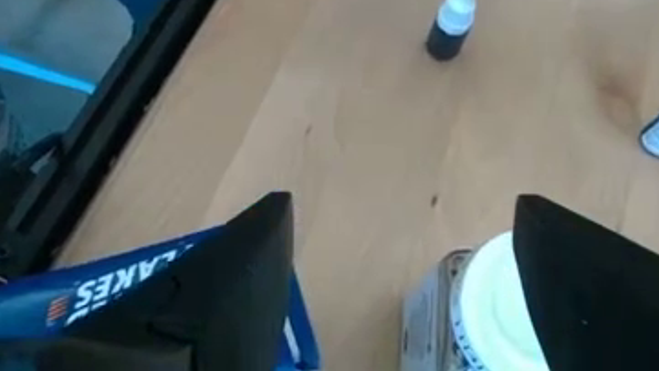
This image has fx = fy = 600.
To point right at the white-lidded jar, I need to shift 2 centimetres right and 5 centimetres down.
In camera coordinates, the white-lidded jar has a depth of 16 centimetres.
